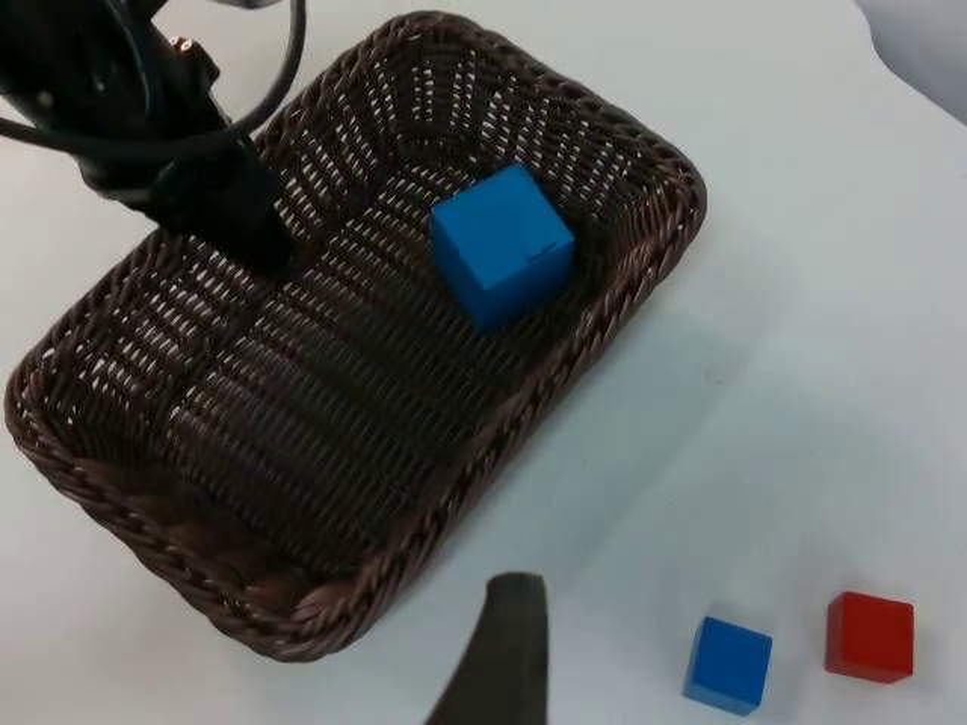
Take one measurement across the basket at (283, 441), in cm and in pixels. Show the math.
Physical size ≈ 30.1 cm
Edge pixels: (141, 558), (563, 78)
Size in pixels = √((563 - 141)² + (558 - 78)²) = 639 px
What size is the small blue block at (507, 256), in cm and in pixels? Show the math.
Physical size ≈ 6.7 cm
Edge pixels: (468, 189), (536, 305)
Size in pixels = √((536 - 468)² + (305 - 189)²) = 134 px
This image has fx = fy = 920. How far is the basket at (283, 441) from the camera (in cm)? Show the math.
Depth = focal length × physical size / size in pixels = 920 × 30.1 / 639 = 43.3 cm
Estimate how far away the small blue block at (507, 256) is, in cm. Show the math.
Depth = focal length × physical size / size in pixels = 920 × 6.7 / 134 = 46.0 cm
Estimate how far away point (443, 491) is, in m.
0.368
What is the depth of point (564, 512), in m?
0.439
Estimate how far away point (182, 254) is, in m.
0.436
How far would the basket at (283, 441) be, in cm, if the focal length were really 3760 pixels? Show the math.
Depth = focal length × physical size / size in pixels = 3760 × 30.1 / 639 = 177.1 cm
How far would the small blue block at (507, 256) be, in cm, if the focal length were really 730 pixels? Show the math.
Depth = focal length × physical size / size in pixels = 730 × 6.7 / 134 = 36.5 cm
